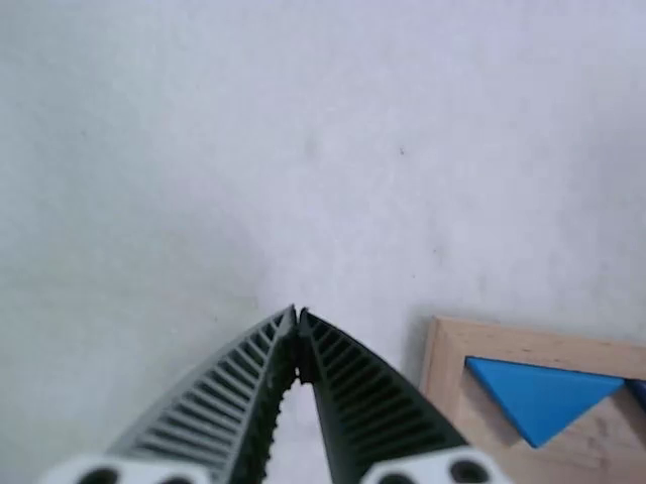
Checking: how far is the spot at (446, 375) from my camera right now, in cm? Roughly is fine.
13 centimeters, roughly.
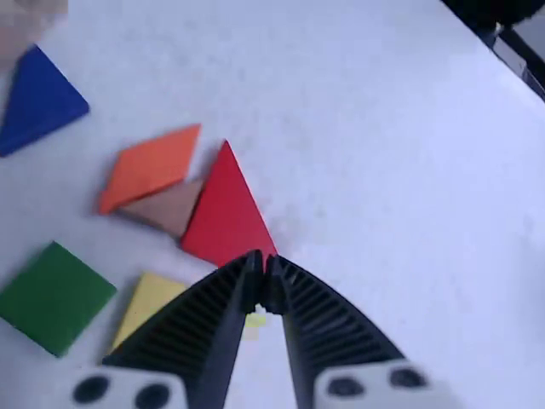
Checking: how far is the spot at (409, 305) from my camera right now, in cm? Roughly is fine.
25 centimeters, roughly.
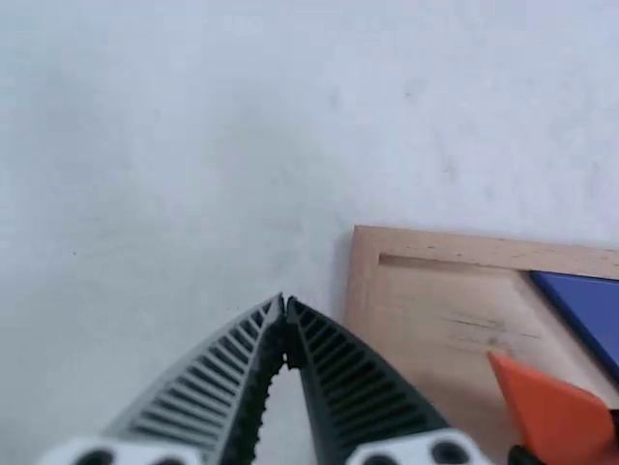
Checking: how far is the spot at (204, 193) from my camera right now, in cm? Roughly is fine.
17 centimeters, roughly.
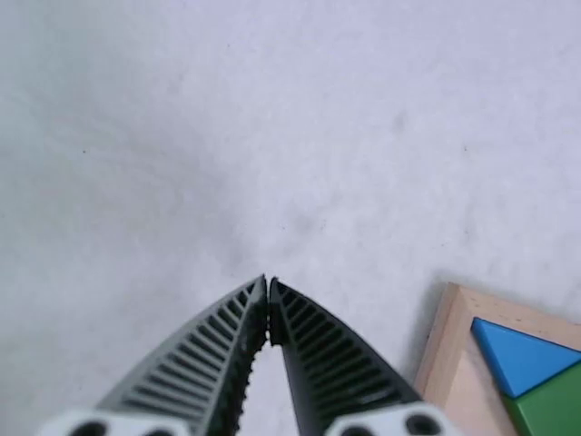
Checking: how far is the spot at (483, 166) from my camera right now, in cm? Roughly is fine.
16 centimeters, roughly.
